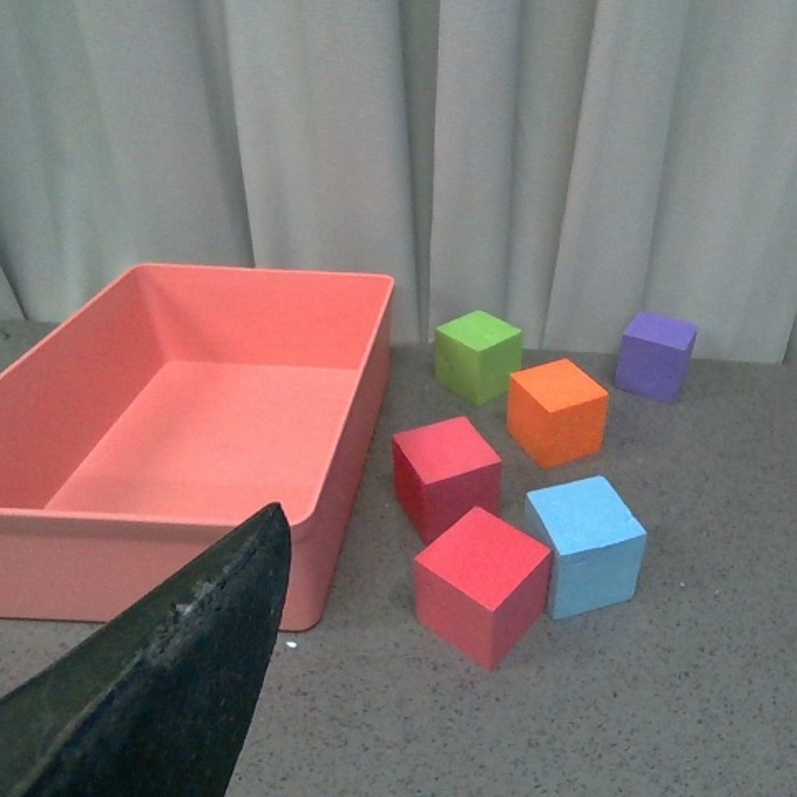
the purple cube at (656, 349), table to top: 0.064 meters
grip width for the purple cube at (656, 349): 0.066 meters
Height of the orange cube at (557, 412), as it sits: 0.062 meters
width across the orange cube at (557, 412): 0.093 meters
